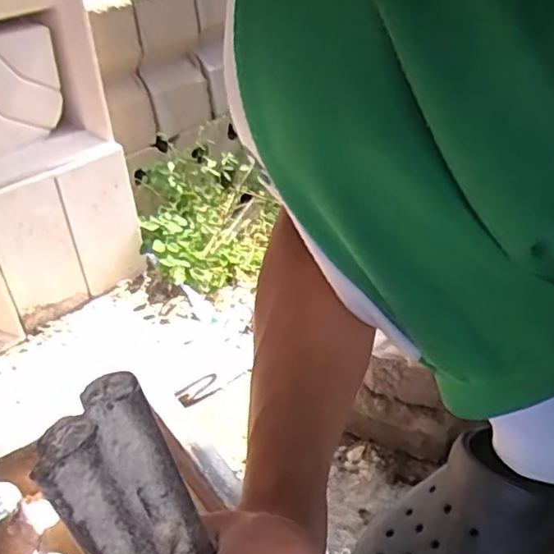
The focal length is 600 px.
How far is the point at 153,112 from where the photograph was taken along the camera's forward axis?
3.051 ft

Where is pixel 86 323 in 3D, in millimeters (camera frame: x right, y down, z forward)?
(-269, 66, 837)

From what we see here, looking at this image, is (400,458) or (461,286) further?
(400,458)

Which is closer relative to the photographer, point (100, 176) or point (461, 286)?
point (461, 286)

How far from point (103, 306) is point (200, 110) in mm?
354

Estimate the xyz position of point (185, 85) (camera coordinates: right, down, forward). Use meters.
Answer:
(-0.142, -0.295, 0.955)

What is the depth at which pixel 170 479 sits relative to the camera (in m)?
0.166

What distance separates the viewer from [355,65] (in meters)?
0.204

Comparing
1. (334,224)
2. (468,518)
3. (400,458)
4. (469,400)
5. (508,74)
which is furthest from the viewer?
(400,458)

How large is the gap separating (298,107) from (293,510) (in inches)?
6.25

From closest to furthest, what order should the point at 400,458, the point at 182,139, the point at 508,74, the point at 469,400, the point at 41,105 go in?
the point at 508,74 < the point at 469,400 < the point at 400,458 < the point at 41,105 < the point at 182,139

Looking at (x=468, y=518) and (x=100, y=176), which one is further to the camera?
(x=100, y=176)

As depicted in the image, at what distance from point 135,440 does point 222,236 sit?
2.667 feet

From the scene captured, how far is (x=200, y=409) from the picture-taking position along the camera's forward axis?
715 mm

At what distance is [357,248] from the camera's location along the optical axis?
0.841ft

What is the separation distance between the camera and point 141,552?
0.156 meters

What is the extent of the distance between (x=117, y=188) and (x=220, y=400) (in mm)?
343

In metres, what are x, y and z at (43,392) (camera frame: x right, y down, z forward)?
(-0.300, 0.148, 0.751)

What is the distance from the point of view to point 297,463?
0.864ft

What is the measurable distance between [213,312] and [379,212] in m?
0.642

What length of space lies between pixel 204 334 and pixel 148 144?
0.326m

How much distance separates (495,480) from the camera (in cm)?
44.9

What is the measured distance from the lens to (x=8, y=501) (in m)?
0.462
